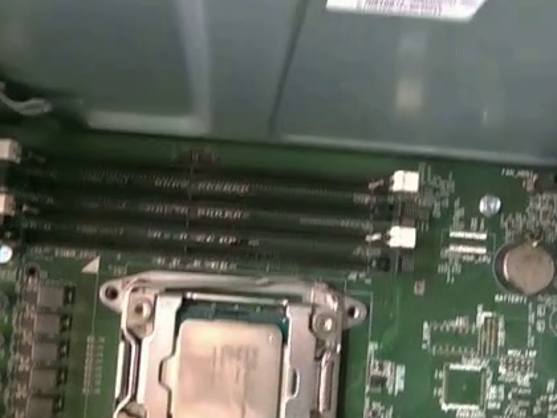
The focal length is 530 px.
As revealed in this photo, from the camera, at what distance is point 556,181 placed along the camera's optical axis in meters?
0.220

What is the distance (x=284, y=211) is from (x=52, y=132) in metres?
0.097

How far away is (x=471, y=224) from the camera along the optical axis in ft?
0.705

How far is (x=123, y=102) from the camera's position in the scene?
0.187 m

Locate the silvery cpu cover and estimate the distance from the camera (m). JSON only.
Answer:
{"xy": [328, 360], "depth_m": 0.195}

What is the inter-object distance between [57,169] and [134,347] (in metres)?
0.075

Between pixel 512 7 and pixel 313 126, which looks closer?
pixel 512 7

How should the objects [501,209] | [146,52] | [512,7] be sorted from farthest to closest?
1. [501,209]
2. [146,52]
3. [512,7]

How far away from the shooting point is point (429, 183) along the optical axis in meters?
0.216

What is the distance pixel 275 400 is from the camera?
19.0 cm

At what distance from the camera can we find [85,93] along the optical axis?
17.9 cm

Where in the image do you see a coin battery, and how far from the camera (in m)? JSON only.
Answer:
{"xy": [525, 267], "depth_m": 0.208}

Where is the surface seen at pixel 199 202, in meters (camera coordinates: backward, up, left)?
(-0.204, 0.002, 0.031)

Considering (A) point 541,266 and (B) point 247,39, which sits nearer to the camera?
(B) point 247,39

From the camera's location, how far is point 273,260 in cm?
20.4

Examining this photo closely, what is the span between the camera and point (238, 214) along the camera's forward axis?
0.205 metres

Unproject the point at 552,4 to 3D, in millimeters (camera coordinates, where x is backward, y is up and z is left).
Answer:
(-110, 40, -54)

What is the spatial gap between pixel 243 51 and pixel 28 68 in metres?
0.073

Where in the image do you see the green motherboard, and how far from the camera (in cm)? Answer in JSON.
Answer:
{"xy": [455, 372], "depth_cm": 20.6}

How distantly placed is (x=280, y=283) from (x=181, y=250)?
0.133 feet
